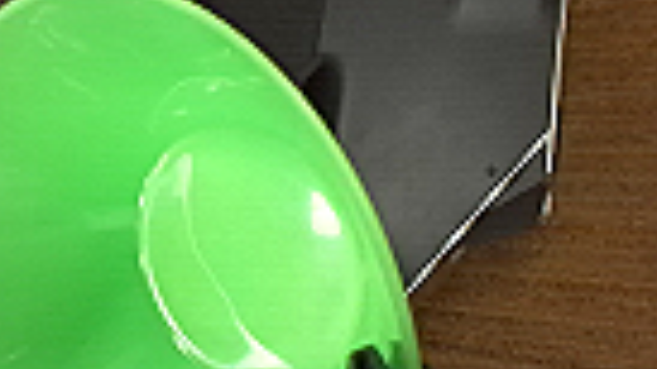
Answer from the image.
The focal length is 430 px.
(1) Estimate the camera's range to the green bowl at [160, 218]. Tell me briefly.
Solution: From where the picture was taken, the green bowl at [160, 218] is about 0.186 m away.
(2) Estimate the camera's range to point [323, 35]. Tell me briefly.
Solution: From where the picture was taken, point [323, 35] is about 0.445 m away.
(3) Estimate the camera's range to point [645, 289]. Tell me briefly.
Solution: From where the picture was taken, point [645, 289] is about 0.607 m away.
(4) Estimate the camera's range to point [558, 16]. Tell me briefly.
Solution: From where the picture was taken, point [558, 16] is about 0.396 m away.
